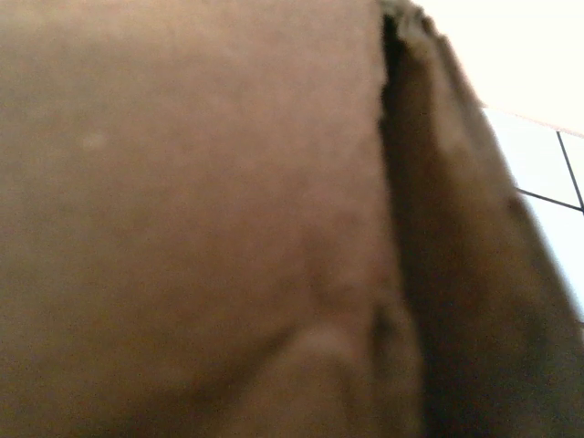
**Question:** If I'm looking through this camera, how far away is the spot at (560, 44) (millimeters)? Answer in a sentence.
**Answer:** The spot at (560, 44) lies at roughly 304mm from the camera.

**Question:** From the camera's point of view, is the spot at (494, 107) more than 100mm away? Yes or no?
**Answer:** Yes

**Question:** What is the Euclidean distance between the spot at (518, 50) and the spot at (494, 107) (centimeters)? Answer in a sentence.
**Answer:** Measured point to point, the spot at (518, 50) and the spot at (494, 107) are 4.9cm apart.

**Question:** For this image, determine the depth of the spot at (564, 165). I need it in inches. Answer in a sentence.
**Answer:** The spot at (564, 165) is at a depth of 11.6in.

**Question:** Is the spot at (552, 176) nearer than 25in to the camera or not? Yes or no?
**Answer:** Yes

